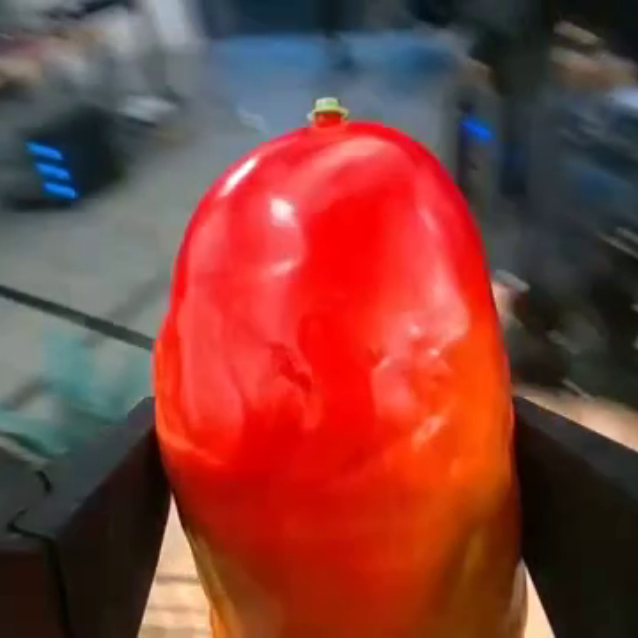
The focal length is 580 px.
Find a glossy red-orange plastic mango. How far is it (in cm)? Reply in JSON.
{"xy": [334, 374], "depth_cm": 7.9}
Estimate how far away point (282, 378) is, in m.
0.080
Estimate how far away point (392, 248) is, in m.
0.083
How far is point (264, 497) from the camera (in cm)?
8.0
